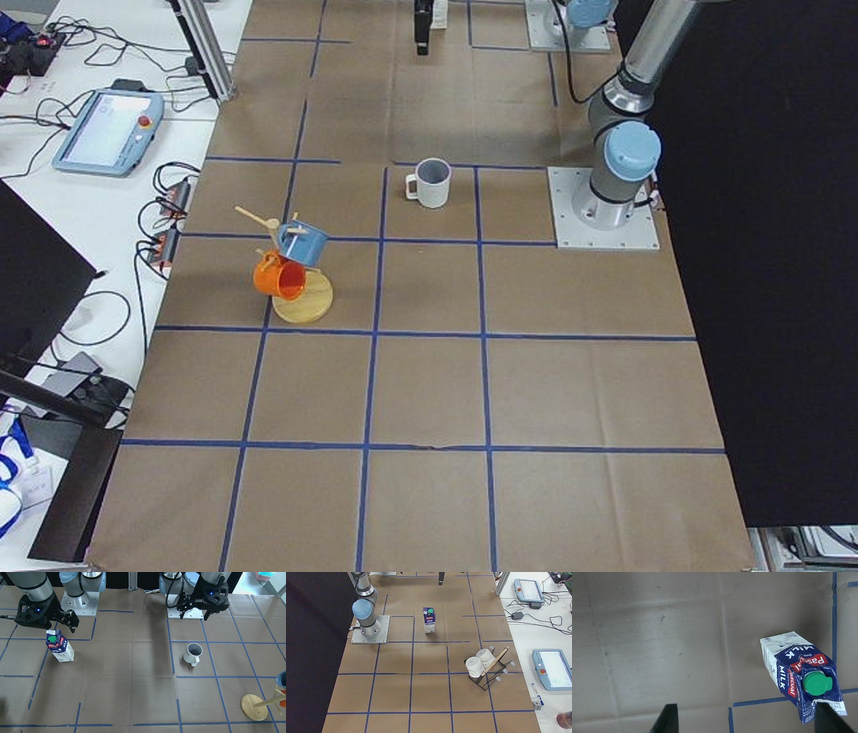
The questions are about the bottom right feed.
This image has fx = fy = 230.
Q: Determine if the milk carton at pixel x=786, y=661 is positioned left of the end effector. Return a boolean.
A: false
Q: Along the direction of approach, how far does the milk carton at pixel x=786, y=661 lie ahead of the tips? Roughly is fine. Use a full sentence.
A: The forward offset of the milk carton at pixel x=786, y=661 from the gripper's fingertips along the tool axis is 18 centimetres.
